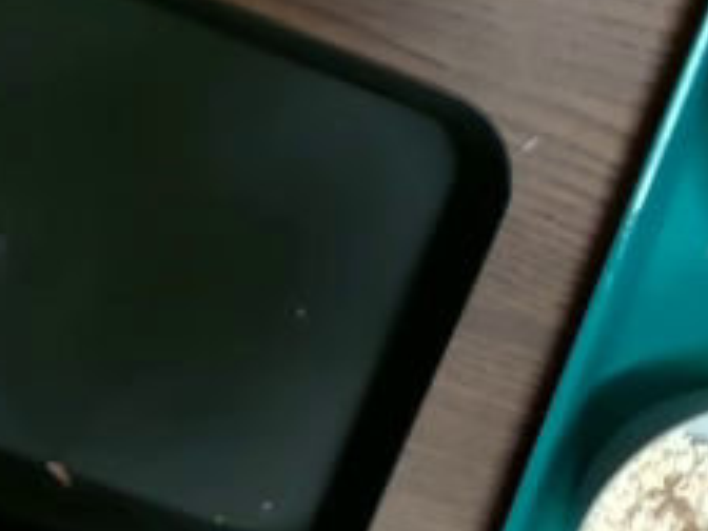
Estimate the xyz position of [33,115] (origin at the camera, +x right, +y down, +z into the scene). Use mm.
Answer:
(-95, -45, 312)

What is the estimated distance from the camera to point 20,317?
325 mm

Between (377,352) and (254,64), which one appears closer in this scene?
(254,64)

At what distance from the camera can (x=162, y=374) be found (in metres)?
0.33

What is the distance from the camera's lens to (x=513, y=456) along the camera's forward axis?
1.119 ft

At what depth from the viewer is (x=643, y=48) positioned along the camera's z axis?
31.2cm

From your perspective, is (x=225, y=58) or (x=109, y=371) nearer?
(x=225, y=58)

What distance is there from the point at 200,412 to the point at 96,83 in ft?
0.35

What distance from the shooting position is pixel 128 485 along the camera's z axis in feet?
1.11

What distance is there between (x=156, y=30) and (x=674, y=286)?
18.0 cm

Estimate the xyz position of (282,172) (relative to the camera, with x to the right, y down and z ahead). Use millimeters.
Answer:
(-21, -29, 316)

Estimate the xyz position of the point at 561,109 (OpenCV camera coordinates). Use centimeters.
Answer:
(6.5, -4.9, 31.6)

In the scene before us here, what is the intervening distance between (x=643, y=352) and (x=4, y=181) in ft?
0.68

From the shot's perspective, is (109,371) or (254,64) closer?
(254,64)

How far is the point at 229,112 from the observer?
31.2cm

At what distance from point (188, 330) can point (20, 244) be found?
2.22 inches

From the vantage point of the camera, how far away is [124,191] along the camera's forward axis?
31.7 cm

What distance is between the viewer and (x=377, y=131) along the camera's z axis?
314mm

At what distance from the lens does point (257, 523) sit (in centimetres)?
34.2

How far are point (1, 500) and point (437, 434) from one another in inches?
5.49
